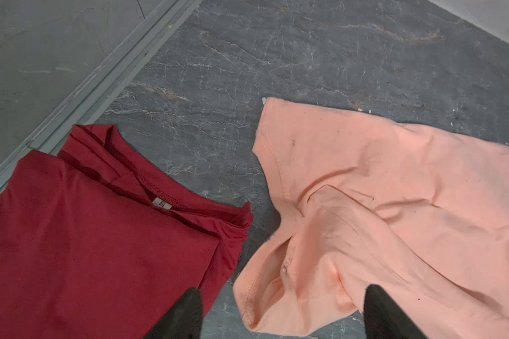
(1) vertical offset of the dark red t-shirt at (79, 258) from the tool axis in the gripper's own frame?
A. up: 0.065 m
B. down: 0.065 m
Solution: B.
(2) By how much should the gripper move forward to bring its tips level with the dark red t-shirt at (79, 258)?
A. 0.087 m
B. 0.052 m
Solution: A.
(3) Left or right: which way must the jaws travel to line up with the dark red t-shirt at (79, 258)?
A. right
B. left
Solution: B.
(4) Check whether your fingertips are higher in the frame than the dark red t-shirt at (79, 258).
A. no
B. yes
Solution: A.
